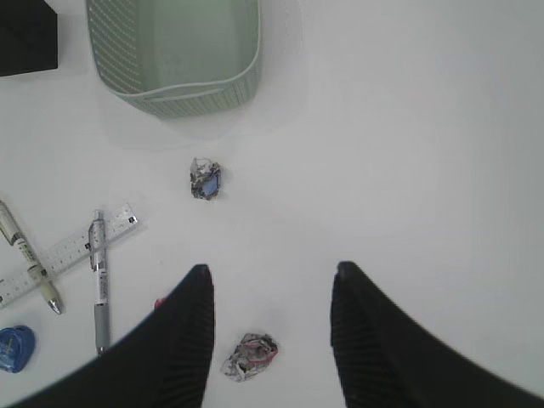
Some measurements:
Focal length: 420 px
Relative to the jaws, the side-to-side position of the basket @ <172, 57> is 100 mm to the left.
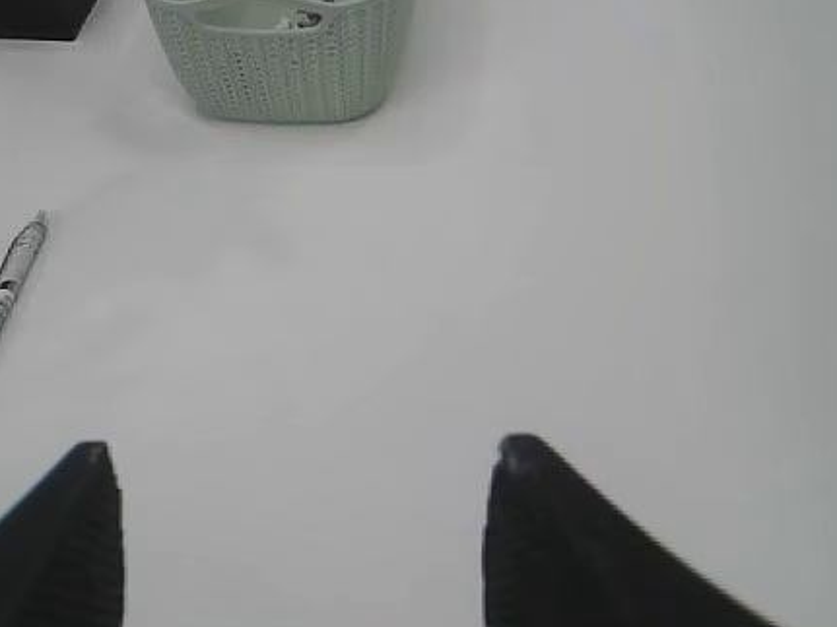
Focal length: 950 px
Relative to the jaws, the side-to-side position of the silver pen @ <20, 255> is 143 mm to the left.
